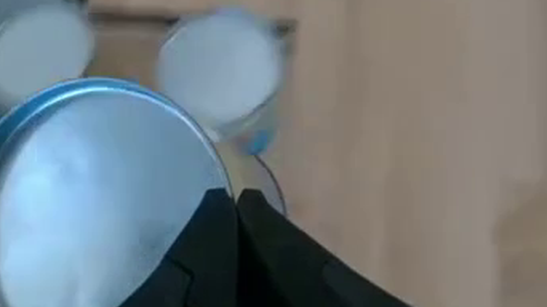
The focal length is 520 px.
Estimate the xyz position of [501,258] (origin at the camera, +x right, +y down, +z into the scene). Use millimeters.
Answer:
(196, 90, 500)

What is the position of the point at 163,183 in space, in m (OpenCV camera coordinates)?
(-0.026, 0.007, 0.120)

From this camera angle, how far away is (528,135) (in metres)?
0.527

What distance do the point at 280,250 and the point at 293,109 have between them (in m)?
0.456

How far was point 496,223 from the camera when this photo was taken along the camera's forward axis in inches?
19.98

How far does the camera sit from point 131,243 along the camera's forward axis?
0.389 feet

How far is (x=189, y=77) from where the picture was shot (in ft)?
0.920

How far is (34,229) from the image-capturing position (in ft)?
0.391

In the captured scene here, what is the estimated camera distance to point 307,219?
505mm

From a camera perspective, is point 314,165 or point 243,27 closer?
point 243,27

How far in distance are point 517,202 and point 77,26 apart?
0.415 meters

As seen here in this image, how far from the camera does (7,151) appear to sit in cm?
12.0

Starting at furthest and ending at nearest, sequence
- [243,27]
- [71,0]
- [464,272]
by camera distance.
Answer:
1. [71,0]
2. [464,272]
3. [243,27]

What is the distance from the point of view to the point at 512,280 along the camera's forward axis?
0.495 m

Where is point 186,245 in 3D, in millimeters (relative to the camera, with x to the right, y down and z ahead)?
(-13, 13, 76)

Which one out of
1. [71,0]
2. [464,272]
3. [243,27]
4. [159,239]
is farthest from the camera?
[71,0]

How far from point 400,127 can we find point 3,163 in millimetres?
448

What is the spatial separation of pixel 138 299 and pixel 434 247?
18.55 inches

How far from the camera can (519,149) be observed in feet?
1.718

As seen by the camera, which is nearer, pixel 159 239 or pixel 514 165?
pixel 159 239

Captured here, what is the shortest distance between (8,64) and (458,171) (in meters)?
0.403

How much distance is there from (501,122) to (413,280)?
172 mm

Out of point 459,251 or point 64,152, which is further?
point 459,251
